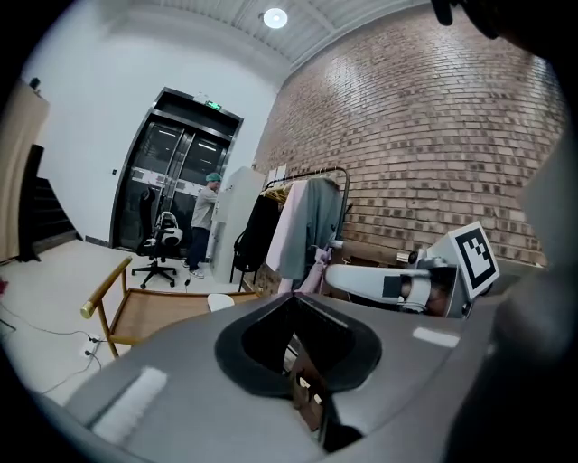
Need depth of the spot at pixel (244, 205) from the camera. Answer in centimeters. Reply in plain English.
About 197.6 cm.

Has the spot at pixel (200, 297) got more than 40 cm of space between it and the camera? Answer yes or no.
Yes

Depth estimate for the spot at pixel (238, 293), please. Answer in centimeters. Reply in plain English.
Maybe 68.6 cm.

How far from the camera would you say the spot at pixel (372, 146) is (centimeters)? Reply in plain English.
Around 85.6 cm.

